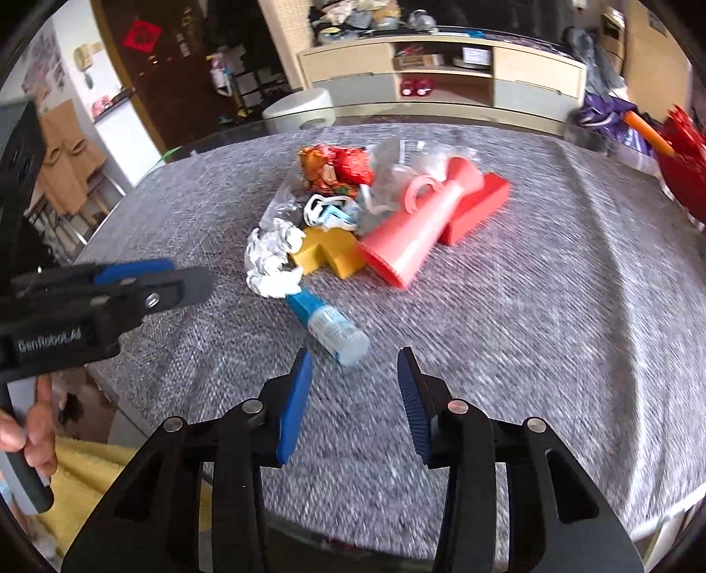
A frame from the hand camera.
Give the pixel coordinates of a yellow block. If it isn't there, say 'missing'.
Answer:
[329, 251]
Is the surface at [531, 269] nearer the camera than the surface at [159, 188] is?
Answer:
Yes
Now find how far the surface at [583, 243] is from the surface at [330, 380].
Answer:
About 8.2 inches
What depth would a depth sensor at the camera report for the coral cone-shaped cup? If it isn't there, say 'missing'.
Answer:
About 5.6 inches
